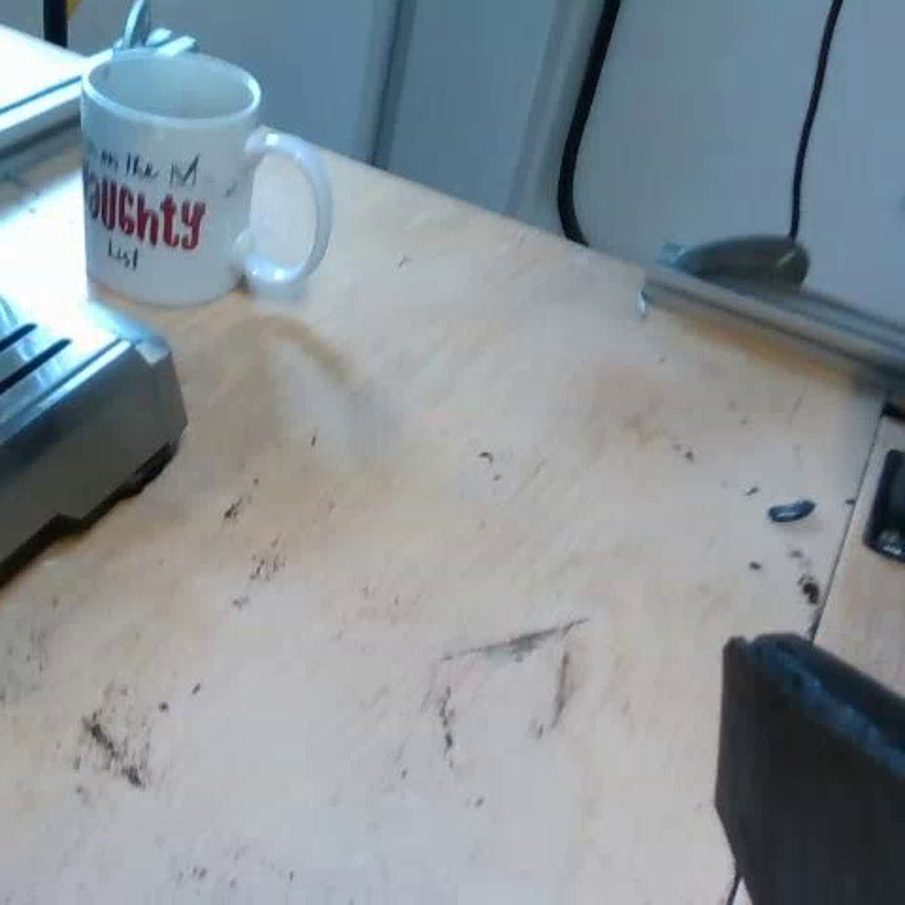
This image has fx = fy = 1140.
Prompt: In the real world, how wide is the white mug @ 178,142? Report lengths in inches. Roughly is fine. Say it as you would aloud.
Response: four inches

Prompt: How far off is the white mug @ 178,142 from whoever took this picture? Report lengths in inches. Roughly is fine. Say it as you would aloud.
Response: twenty inches

